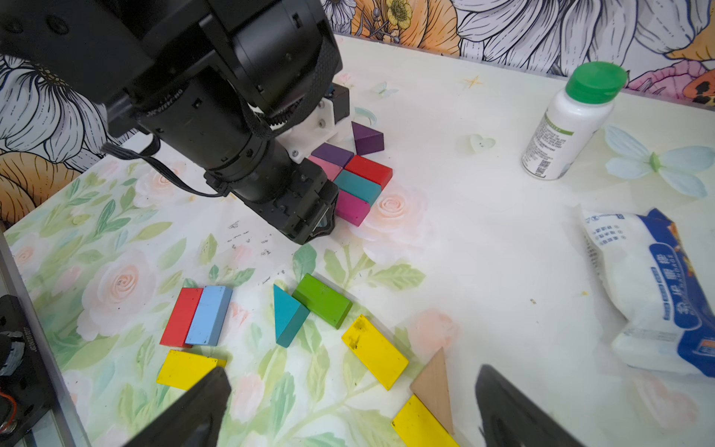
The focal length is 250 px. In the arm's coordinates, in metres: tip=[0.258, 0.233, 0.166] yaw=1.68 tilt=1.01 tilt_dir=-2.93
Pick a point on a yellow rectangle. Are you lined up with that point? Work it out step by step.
Yellow rectangle: at (363, 339)
Where the gripper would land if lowered straight down: (380, 387)
Error right in the image ≈ -0.014 m
Error up in the image ≈ 0.037 m
Image right, in the arm's axes = (cos(yaw), sin(yaw)) = (cos(1.68), sin(1.68)) = (-0.109, 0.994)
Image up, in the arm's axes = (-sin(yaw), cos(yaw)) = (-0.994, -0.109)
Move = error right × image right + error up × image up = -0.014 × (-0.109, 0.994) + 0.037 × (-0.994, -0.109) = (-0.035, -0.018) m
Target = tip + move = (0.258, 0.233) + (-0.035, -0.018) = (0.223, 0.215) m
Distance to move = √((-0.035)² + (-0.018)²) = 0.039 m
Lined up (within 0.02 m)? 0.039 ≥ 0.02, so no
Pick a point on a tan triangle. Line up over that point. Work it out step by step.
Tan triangle: at (430, 388)
Where the gripper would land if lowered straight down: (380, 387)
Error right in the image ≈ 0.040 m
Error up in the image ≈ -0.001 m
Image right, in the arm's axes = (cos(yaw), sin(yaw)) = (cos(1.68), sin(1.68)) = (-0.109, 0.994)
Image up, in the arm's axes = (-sin(yaw), cos(yaw)) = (-0.994, -0.109)
Move = error right × image right + error up × image up = 0.040 × (-0.109, 0.994) + (-0.001) × (-0.994, -0.109) = (-0.003, 0.040) m
Target = tip + move = (0.258, 0.233) + (-0.003, 0.040) = (0.255, 0.273) m
Distance to move = √((-0.003)² + 0.040²) = 0.040 m
Lined up before moving (within 0.02 m)? 0.040 ≥ 0.02, so no
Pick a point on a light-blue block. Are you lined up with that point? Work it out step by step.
Light-blue block: at (205, 331)
Where the gripper would land if lowered straight down: (380, 387)
Error right in the image ≈ -0.182 m
Error up in the image ≈ 0.047 m
Image right, in the arm's axes = (cos(yaw), sin(yaw)) = (cos(1.68), sin(1.68)) = (-0.109, 0.994)
Image up, in the arm's axes = (-sin(yaw), cos(yaw)) = (-0.994, -0.109)
Move = error right × image right + error up × image up = -0.182 × (-0.109, 0.994) + 0.047 × (-0.994, -0.109) = (-0.027, -0.186) m
Target = tip + move = (0.258, 0.233) + (-0.027, -0.186) = (0.231, 0.047) m
Distance to move = √((-0.027)² + (-0.186)²) = 0.188 m
Lined up (within 0.02 m)? 0.188 ≥ 0.02, so no
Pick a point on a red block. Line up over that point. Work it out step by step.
Red block: at (190, 295)
Where the gripper would land if lowered straight down: (380, 387)
Error right in the image ≈ -0.213 m
Error up in the image ≈ 0.085 m
Image right, in the arm's axes = (cos(yaw), sin(yaw)) = (cos(1.68), sin(1.68)) = (-0.109, 0.994)
Image up, in the arm's axes = (-sin(yaw), cos(yaw)) = (-0.994, -0.109)
Move = error right × image right + error up × image up = -0.213 × (-0.109, 0.994) + 0.085 × (-0.994, -0.109) = (-0.061, -0.221) m
Target = tip + move = (0.258, 0.233) + (-0.061, -0.221) = (0.197, 0.012) m
Distance to move = √((-0.061)² + (-0.221)²) = 0.229 m
Lined up before moving (within 0.02 m)? 0.229 ≥ 0.02, so no
